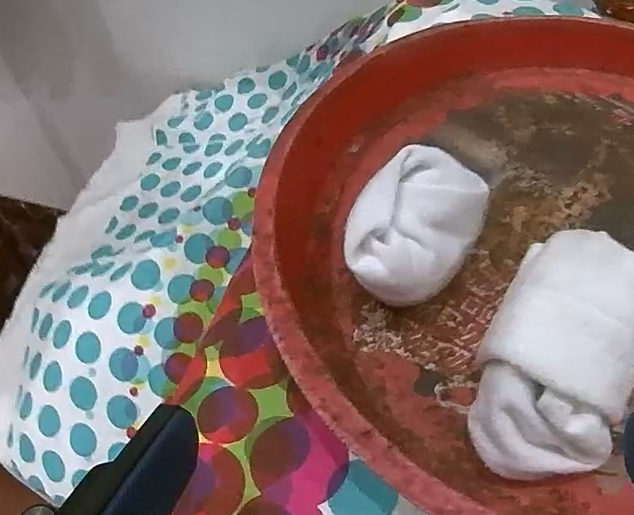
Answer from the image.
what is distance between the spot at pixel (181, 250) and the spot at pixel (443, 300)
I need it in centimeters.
23.8 centimeters
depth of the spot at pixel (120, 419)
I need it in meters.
0.339 meters
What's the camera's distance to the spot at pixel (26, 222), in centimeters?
118.4 centimeters
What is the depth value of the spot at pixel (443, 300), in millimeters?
203 millimeters
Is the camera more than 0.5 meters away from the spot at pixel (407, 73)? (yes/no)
No
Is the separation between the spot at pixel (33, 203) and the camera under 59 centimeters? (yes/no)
No
